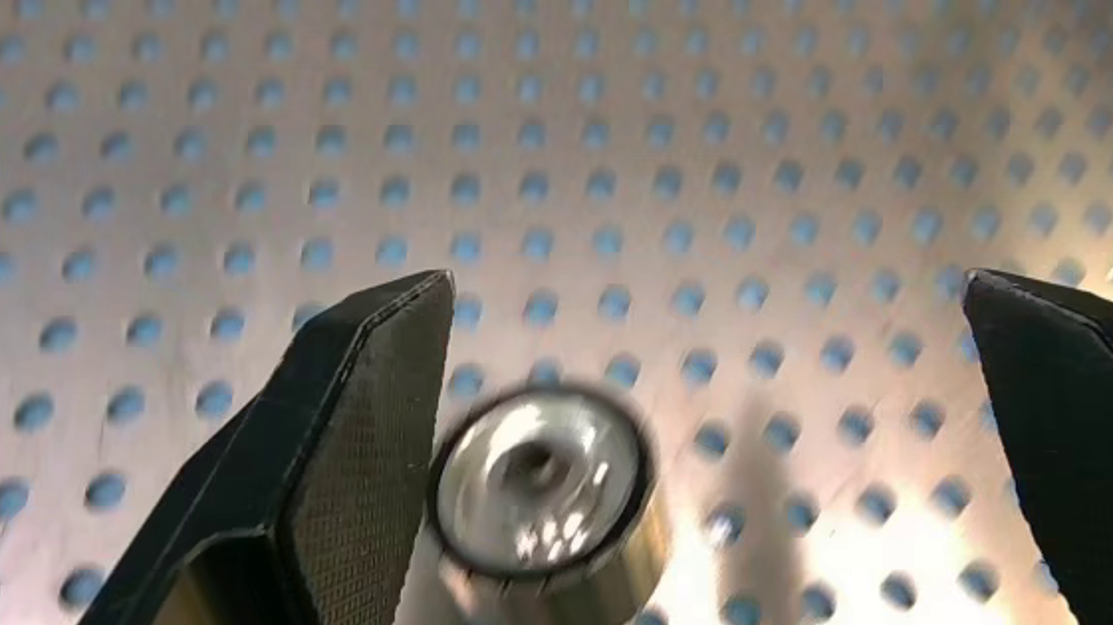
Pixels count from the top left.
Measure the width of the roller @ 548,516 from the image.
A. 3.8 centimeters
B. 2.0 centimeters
A.
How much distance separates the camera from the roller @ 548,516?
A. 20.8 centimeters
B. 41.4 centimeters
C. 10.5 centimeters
C.
